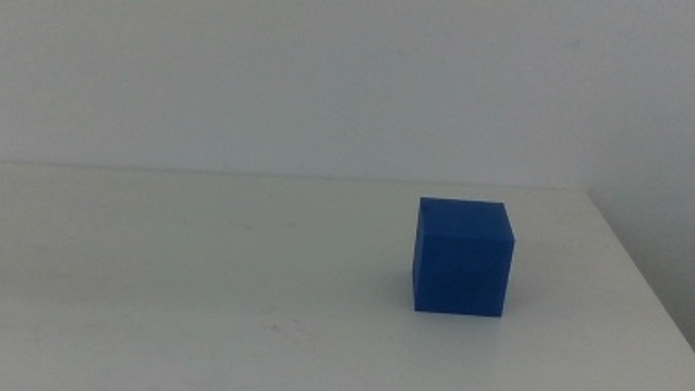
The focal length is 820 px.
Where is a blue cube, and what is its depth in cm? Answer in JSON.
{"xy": [464, 238], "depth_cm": 44.5}
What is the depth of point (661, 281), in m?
0.68
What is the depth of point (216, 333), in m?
0.44
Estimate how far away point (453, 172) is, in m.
0.64
